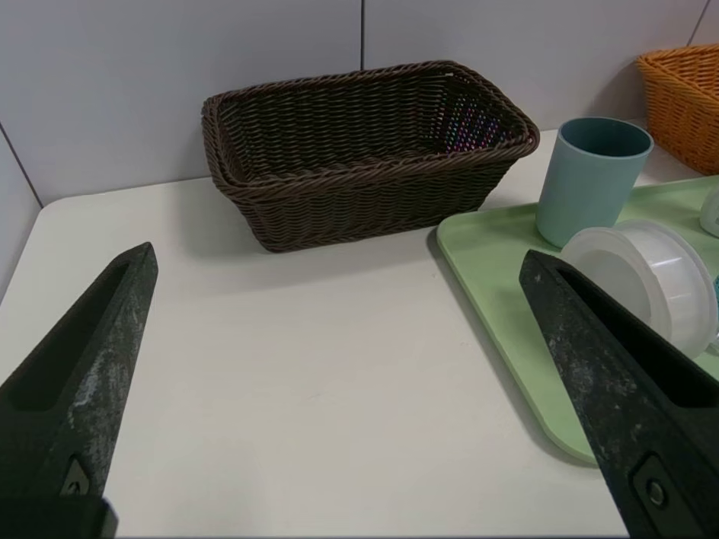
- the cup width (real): 69mm.
